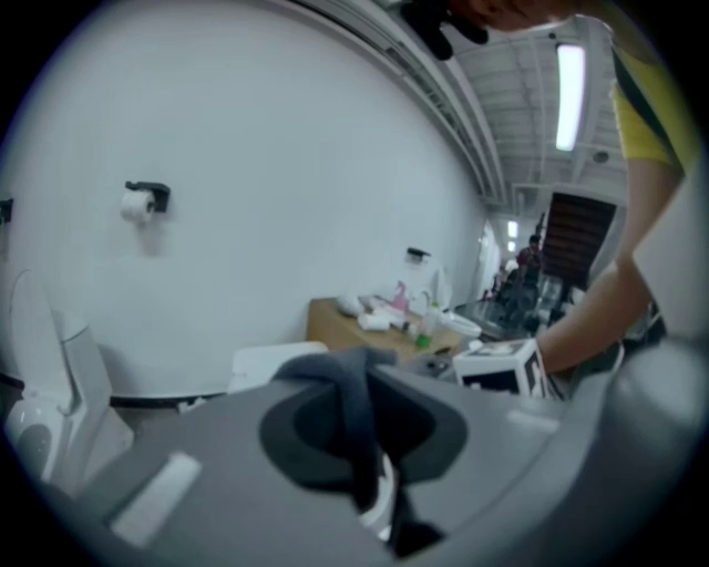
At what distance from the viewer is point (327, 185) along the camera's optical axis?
2.644ft

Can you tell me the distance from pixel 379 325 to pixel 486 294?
18.273 ft

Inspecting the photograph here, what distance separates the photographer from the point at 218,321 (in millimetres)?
634

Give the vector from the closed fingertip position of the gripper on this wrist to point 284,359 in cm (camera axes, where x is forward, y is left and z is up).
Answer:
(48.1, 27.8, -24.1)

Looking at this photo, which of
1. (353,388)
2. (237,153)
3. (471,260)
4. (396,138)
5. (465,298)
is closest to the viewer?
(353,388)

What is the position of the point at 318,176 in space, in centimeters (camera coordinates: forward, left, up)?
(76.3, 18.0, 54.9)

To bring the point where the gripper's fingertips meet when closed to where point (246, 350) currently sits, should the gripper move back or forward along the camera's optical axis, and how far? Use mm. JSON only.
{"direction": "forward", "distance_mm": 462}

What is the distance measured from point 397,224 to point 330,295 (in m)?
0.733

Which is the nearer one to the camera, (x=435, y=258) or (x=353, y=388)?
(x=353, y=388)

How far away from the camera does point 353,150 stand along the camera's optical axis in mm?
834

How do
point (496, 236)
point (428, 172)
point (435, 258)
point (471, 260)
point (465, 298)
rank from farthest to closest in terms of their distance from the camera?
point (496, 236) > point (465, 298) > point (471, 260) > point (435, 258) > point (428, 172)

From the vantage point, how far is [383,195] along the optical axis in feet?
3.464

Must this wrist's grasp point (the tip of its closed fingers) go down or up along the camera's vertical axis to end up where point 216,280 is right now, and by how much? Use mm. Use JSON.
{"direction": "up", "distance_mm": 66}

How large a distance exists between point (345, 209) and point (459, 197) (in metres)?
1.839

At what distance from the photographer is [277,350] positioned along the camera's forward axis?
62.8cm

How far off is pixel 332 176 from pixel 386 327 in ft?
2.662

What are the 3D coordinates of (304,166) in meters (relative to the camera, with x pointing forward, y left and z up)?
(0.705, 0.242, 0.575)

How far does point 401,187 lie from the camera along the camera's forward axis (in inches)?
45.00

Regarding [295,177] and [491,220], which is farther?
[491,220]

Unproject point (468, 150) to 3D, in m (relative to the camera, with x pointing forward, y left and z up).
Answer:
(1.481, -1.400, 1.640)

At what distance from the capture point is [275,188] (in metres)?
0.659

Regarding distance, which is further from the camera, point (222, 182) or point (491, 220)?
point (491, 220)

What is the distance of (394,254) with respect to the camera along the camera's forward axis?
4.170 ft

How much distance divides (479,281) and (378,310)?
3824mm

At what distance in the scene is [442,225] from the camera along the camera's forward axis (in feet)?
5.512

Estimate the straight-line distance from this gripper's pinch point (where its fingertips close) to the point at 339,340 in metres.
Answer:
0.594

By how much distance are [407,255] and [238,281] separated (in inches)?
48.15
